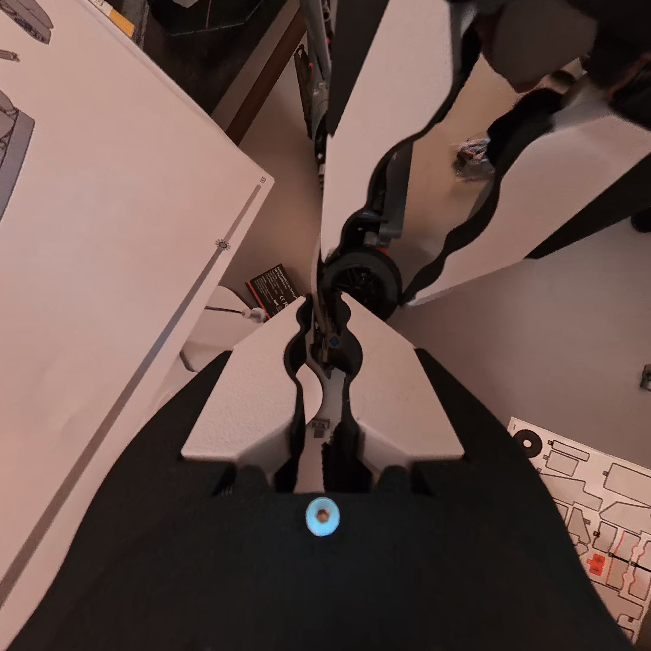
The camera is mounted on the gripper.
Measured from the camera, the spot at x=312, y=367 is 267mm away.
Measured from the camera, the spot at x=280, y=380 is 83mm away.
Measured from the camera, the spot at x=111, y=151 is 105mm away.
Measured from the camera, the spot at x=397, y=214 is 148mm away.
